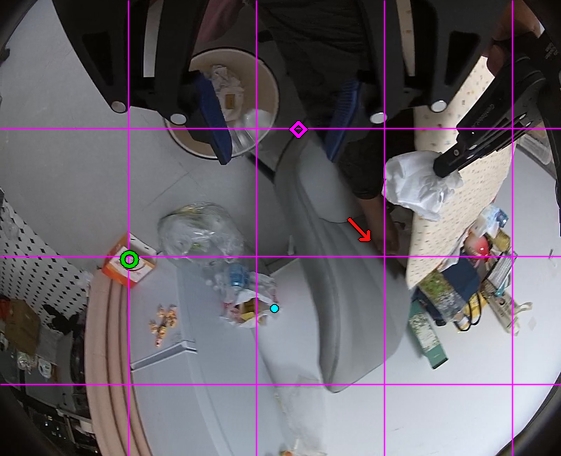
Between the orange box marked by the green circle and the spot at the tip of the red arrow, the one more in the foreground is the spot at the tip of the red arrow.
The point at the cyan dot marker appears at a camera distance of 103.8 centimetres.
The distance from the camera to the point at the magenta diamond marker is 50.6 centimetres.
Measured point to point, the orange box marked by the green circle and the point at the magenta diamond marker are 94.8 centimetres apart.
